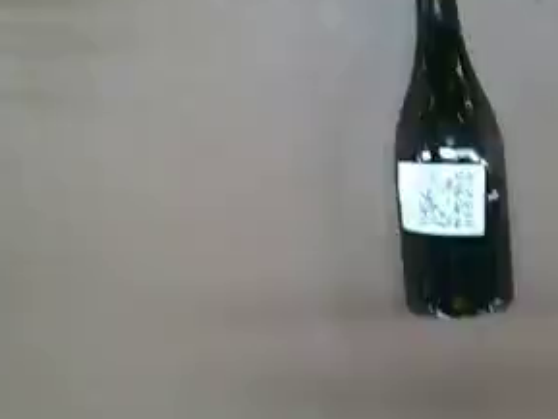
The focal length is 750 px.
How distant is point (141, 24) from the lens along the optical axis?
63.8 centimetres

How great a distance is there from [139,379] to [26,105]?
25.7 centimetres

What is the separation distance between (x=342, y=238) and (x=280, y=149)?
0.091 m

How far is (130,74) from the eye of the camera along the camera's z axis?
645 mm

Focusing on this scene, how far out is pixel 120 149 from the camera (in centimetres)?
65.4

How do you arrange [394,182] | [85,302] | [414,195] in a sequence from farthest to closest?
[85,302] → [394,182] → [414,195]

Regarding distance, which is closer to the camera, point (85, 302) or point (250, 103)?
point (250, 103)

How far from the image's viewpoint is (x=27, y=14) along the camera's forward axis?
652mm

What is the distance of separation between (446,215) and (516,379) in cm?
18.9

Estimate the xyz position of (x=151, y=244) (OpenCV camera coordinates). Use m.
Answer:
(-0.108, 0.030, 0.660)

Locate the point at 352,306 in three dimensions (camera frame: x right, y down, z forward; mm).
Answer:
(64, 83, 640)

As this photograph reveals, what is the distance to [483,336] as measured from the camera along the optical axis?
626mm

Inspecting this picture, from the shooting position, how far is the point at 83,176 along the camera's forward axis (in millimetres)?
662

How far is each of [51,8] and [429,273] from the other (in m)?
0.383

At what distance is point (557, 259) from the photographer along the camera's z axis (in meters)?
0.609

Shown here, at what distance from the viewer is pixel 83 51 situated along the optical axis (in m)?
0.648

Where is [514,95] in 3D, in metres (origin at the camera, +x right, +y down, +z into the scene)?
(0.193, -0.093, 0.599)

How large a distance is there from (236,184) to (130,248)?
0.110m

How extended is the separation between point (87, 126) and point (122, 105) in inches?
1.40

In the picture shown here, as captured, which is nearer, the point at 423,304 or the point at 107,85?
the point at 423,304

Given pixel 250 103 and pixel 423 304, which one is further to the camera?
pixel 250 103

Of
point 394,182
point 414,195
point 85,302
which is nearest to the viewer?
point 414,195

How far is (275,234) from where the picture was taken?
642 millimetres
